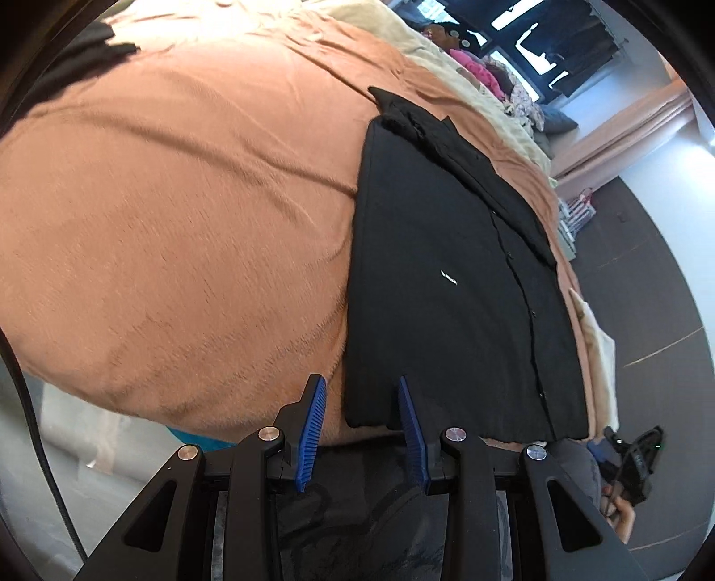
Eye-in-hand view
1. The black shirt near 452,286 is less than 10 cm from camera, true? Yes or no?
no
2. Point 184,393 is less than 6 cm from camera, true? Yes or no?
no
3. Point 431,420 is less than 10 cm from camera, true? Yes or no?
yes
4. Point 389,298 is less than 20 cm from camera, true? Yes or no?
yes
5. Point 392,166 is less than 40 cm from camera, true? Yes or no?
yes
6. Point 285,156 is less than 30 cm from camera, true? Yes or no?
yes
